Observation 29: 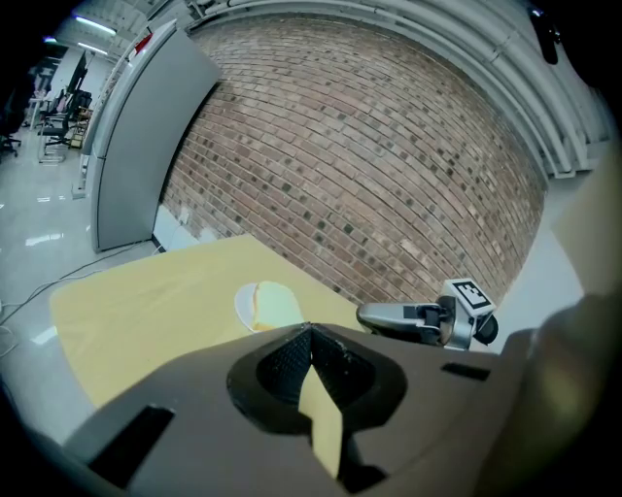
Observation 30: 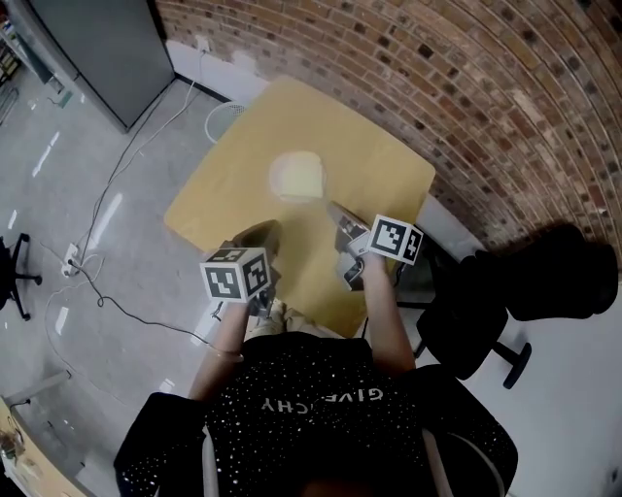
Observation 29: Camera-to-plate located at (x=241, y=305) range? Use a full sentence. The plate located at (x=241, y=305) lies at roughly 276 mm from the camera.
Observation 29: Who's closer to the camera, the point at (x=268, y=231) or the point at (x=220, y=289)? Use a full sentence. Measured from the camera, the closer of the point at (x=268, y=231) and the point at (x=220, y=289) is the point at (x=220, y=289).
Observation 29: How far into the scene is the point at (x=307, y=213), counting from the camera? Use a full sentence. Measured from the camera, the point at (x=307, y=213) is 746 mm away.
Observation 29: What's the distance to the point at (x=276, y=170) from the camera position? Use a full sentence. The picture puts the point at (x=276, y=170) at a depth of 729 mm.
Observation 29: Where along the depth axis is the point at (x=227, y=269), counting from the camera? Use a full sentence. Relative to the camera, the point at (x=227, y=269) sits at a depth of 355 mm.
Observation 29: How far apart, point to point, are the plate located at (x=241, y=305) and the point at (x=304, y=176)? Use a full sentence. Between the plate located at (x=241, y=305) and the point at (x=304, y=176), the distance is 667 mm.
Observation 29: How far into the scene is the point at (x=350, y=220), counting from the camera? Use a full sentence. From the lens, the point at (x=350, y=220) is about 716 mm away.
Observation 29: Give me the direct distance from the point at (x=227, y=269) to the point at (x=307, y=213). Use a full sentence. The 3D distance between the point at (x=227, y=269) and the point at (x=307, y=213) comes to 502 mm.
